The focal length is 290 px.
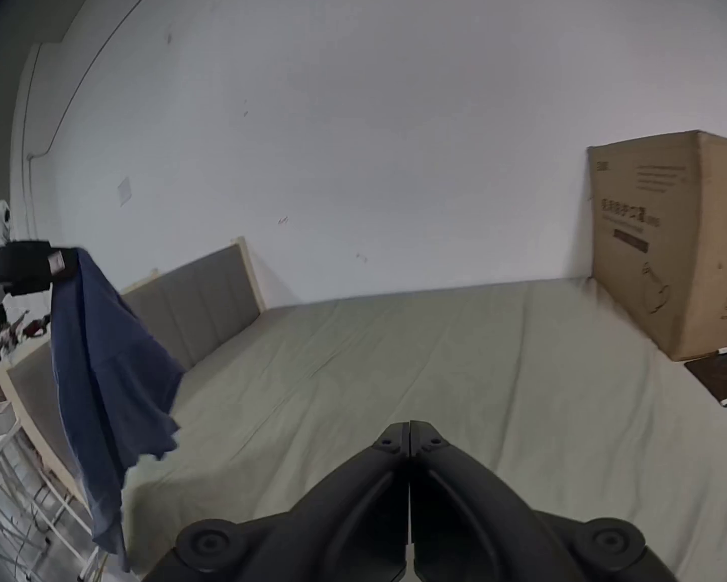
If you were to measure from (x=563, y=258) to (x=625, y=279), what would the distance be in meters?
0.313

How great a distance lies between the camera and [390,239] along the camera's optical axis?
1.110 metres

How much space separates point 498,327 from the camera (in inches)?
28.01

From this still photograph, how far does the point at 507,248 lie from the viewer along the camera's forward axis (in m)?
0.968

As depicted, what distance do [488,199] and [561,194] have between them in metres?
0.280

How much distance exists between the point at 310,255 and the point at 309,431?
856 millimetres

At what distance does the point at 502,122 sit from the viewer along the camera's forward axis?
81.2 centimetres

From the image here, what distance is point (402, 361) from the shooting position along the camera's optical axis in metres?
0.675

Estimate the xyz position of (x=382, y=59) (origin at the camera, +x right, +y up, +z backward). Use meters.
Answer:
(0.035, 0.870, -0.856)

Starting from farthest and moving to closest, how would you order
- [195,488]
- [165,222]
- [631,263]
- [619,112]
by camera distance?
[165,222] > [619,112] > [631,263] > [195,488]

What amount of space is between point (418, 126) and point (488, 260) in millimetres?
568

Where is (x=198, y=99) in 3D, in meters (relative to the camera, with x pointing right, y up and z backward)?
(-0.907, 1.001, -1.152)

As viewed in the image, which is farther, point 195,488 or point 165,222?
point 165,222

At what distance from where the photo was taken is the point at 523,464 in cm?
32.4

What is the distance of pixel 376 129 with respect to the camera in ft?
3.180

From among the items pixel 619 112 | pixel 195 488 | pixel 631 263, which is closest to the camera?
pixel 195 488

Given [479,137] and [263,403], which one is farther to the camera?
[479,137]

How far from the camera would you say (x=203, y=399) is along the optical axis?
0.717m

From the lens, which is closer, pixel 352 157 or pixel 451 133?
pixel 451 133

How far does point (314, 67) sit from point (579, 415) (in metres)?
1.393

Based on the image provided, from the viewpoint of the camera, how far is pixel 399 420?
0.495 metres

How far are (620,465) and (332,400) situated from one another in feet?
1.842

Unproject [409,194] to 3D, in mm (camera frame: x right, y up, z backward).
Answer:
(163, 360, -1023)
